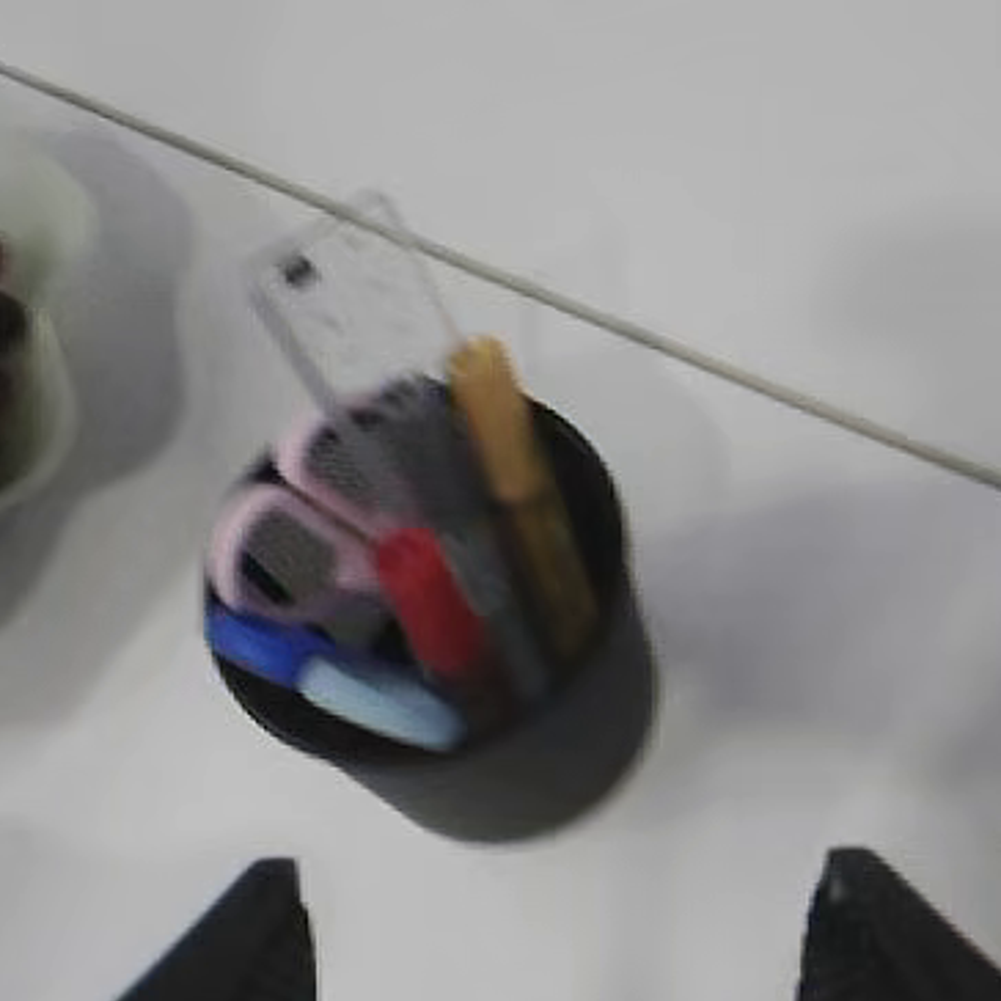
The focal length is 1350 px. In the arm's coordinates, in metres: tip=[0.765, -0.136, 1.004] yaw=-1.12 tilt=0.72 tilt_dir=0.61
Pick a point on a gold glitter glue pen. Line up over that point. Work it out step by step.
Gold glitter glue pen: pixel (485, 391)
Going straight down, the gripper lands at: (660, 959)
Gap right in the picture ~ -0.022 m
Gap up in the picture ~ 0.096 m
Picture right, in the arm's axes = (cos(yaw), sin(yaw)) = (cos(-1.12), sin(-1.12)) = (0.436, -0.900)
Picture up, in the arm's axes = (-sin(yaw), cos(yaw)) = (0.900, 0.436)
Move = gap right * picture right + gap up * picture up = -0.022 * (0.436, -0.900) + 0.096 * (0.900, 0.436) = (0.077, 0.062) m
Goal = tip + move = (0.765, -0.136) + (0.077, 0.062) = (0.842, -0.074) m
Distance to move = sqrt(0.077**2 + 0.062**2) = 0.099 m
Already lined up (within 0.02 m)? 0.099 >= 0.02, so no
